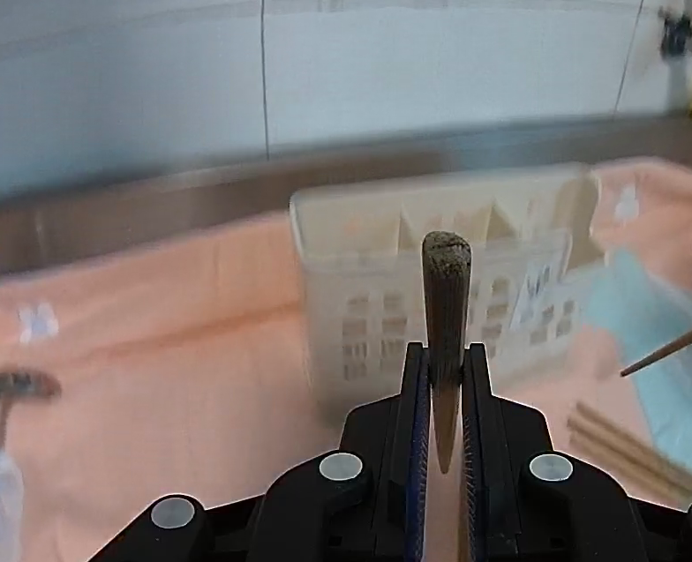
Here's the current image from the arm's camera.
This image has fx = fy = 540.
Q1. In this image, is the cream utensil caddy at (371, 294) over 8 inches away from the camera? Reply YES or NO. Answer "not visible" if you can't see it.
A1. YES.

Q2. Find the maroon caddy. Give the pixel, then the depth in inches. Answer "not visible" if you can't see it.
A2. not visible

